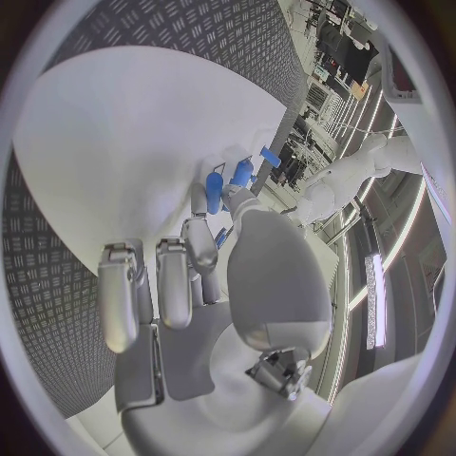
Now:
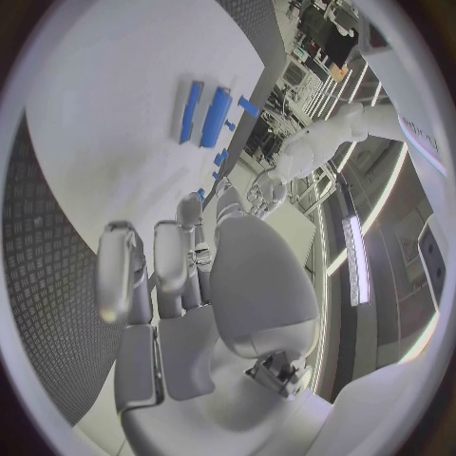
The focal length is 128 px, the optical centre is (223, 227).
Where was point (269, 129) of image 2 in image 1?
[293, 155]
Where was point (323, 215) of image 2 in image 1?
[348, 243]
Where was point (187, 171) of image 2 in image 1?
[210, 224]
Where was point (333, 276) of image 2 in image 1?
[355, 312]
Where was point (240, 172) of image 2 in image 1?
[265, 198]
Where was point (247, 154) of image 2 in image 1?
[272, 180]
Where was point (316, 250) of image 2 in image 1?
[339, 281]
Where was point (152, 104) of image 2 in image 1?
[175, 196]
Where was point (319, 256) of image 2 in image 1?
[342, 286]
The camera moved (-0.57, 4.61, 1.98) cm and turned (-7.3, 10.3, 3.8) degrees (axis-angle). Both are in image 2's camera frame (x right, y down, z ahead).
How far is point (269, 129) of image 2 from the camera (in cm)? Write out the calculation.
Same point in image 1: (293, 155)
Lens distortion: too large to triangulate
Depth by eye: about 150.7 cm
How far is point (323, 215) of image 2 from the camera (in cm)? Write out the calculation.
Same point in image 1: (348, 243)
Lens distortion: too large to triangulate
Depth by eye: about 208.5 cm
